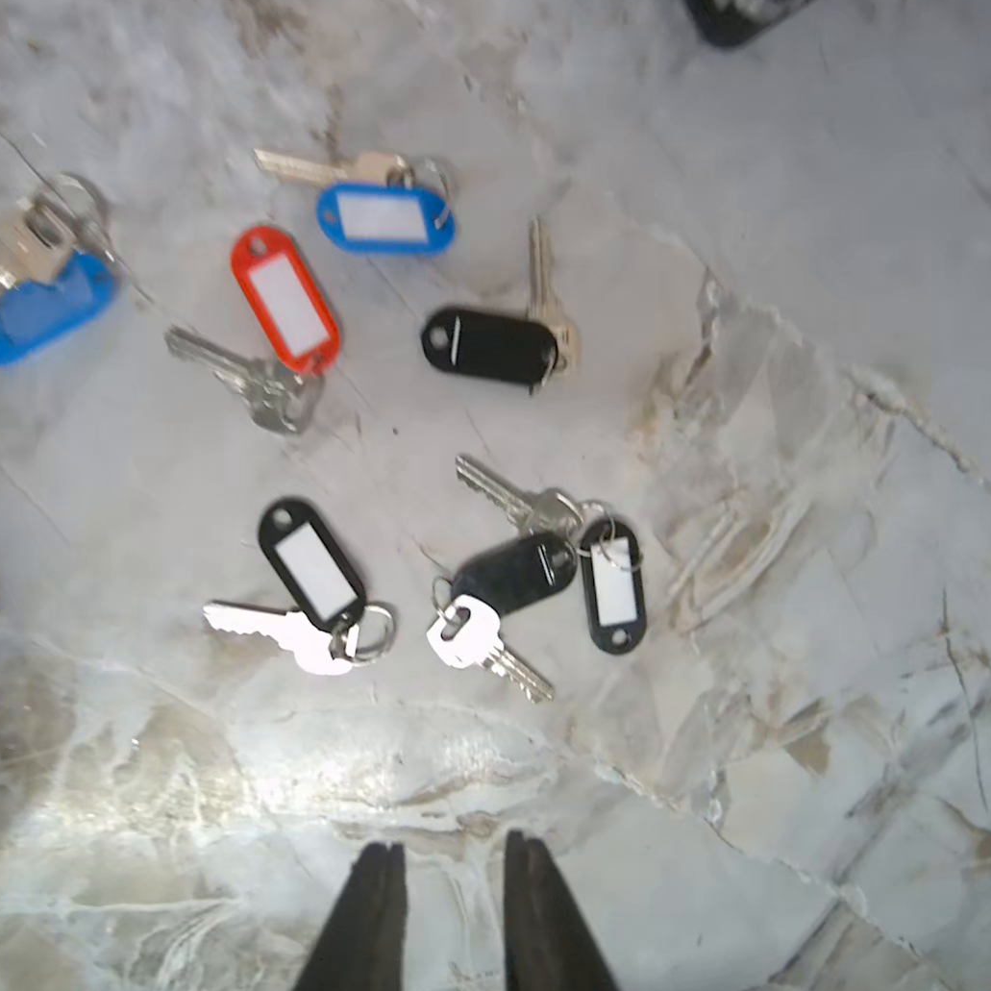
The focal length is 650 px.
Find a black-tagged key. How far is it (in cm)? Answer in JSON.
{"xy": [300, 547], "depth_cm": 22.4}
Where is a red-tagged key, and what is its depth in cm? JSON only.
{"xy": [281, 290], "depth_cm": 21.7}
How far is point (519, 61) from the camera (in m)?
0.226
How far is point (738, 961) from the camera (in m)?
0.266
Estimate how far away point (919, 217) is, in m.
0.254
